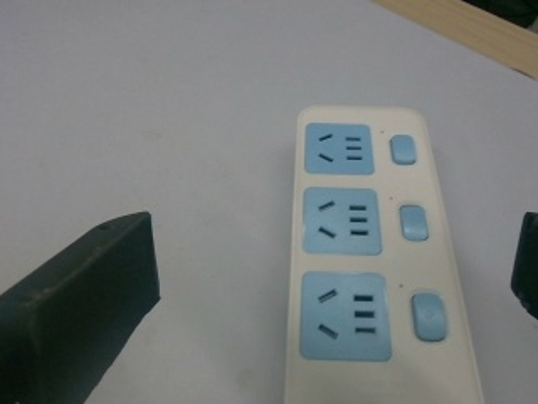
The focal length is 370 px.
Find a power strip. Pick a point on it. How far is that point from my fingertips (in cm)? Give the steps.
Where the fingertips would meet: pixel (329, 223), depth ≈ 11.2 cm
Power strip: pixel (369, 253), depth ≈ 15.7 cm
Forward = object depth - fingertip depth = 15.7 - 11.2 = 4.5 cm
Right of the fingertips ≈ 2.1 cm
Down from the fingertips ≈ 1.6 cm
Distance = √(forward² + right² + down²) = √(4.5² + 2.1² + 1.6²) = 5.2 cm
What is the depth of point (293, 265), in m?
0.154
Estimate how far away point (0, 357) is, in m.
0.054
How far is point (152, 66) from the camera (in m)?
0.269
